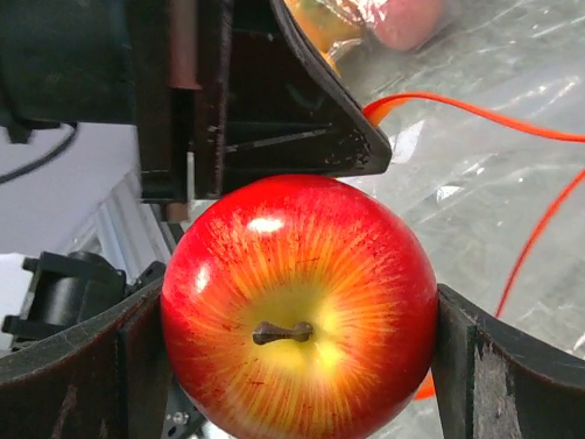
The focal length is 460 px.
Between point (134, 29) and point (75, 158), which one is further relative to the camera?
point (75, 158)

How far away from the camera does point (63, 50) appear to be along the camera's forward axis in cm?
12.9

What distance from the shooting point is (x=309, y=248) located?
110mm

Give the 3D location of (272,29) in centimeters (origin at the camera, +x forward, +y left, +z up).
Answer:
(13.8, 0.6, 5.6)

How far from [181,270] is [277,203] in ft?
0.096

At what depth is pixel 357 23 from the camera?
0.427 metres

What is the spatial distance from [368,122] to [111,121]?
0.095 m

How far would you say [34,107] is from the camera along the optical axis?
13.8 centimetres

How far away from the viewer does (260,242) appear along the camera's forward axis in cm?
11.1

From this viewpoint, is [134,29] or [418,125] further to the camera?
[418,125]

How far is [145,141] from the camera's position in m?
0.138

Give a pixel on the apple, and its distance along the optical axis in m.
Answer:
(300,326), 0.109 m

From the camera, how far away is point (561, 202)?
0.980 feet

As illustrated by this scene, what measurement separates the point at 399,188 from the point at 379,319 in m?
0.289

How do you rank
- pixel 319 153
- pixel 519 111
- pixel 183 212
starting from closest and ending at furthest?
pixel 183 212 → pixel 319 153 → pixel 519 111

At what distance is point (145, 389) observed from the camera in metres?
0.108

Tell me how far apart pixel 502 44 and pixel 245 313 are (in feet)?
1.239

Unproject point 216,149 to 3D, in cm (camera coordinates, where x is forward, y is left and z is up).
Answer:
(15.2, 2.5, 2.3)
